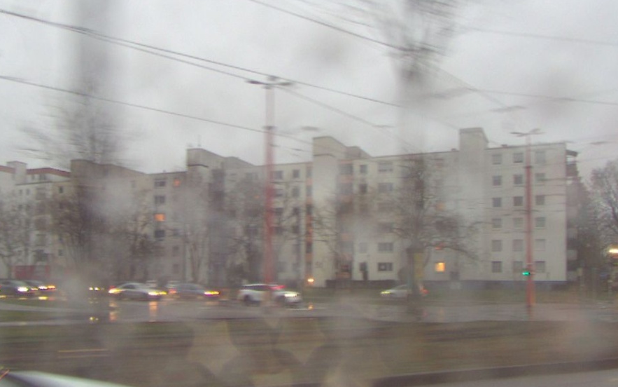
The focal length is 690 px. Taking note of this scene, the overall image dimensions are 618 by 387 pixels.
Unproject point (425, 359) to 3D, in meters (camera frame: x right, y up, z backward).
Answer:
(1.79, -2.50, -10.89)

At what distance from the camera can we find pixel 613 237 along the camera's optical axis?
3419 cm

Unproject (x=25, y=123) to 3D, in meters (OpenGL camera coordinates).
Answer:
(-8.48, 2.03, -20.00)

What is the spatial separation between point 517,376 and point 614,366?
93.4 inches

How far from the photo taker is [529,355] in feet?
39.1

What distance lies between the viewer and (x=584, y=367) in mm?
11771

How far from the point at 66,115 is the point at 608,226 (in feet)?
83.9

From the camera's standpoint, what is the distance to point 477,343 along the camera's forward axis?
535 inches

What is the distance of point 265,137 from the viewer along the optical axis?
39422 mm

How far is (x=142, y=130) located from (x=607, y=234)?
23.1 m

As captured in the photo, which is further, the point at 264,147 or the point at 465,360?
the point at 264,147

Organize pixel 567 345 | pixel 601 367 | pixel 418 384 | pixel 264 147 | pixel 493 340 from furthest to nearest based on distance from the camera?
pixel 264 147
pixel 493 340
pixel 567 345
pixel 601 367
pixel 418 384

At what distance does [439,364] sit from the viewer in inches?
412

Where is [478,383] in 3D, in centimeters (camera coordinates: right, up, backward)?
(231, -255, -974)

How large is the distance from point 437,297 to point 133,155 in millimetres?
12914

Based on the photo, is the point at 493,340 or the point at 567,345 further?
the point at 493,340

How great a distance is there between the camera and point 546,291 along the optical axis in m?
79.9

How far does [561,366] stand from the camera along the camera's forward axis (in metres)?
11.8

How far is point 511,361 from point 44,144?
51.0 feet

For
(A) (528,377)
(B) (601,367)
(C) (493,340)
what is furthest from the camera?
(C) (493,340)

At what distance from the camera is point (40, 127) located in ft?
69.4

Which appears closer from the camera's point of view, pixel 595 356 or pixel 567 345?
pixel 595 356

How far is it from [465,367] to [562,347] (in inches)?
134
